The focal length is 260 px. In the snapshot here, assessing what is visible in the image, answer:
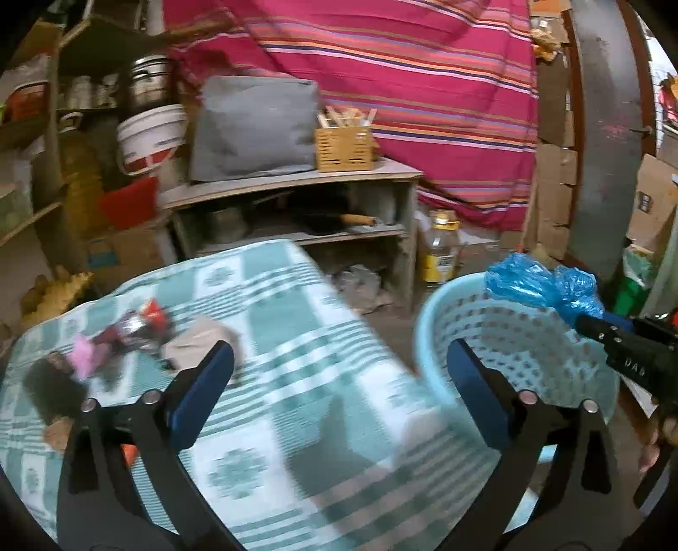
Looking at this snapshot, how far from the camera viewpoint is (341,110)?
2.908ft

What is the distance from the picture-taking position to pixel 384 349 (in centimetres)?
24.3

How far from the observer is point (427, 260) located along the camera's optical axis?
1061mm

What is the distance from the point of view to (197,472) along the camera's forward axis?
5.36 inches

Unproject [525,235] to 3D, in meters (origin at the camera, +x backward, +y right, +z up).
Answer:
(-1.201, 1.055, 0.195)

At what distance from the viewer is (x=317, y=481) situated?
0.454ft

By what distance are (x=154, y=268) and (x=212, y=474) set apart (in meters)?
0.647

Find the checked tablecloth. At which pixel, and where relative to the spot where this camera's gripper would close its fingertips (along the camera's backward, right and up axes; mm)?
(296, 322), offset (-154, -47, -24)

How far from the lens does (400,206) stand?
2.631ft

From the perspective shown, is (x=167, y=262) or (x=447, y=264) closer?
(x=167, y=262)

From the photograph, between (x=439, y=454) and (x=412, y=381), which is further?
(x=412, y=381)

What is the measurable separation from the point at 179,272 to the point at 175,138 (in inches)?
27.10

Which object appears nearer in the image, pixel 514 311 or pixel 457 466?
pixel 457 466

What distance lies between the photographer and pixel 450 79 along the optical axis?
0.861 m

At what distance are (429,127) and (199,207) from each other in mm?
971

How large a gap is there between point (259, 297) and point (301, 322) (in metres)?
0.081

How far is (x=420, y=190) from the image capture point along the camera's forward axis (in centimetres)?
115.3

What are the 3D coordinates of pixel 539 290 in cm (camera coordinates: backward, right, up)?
(-18.6, 18.1, -1.9)
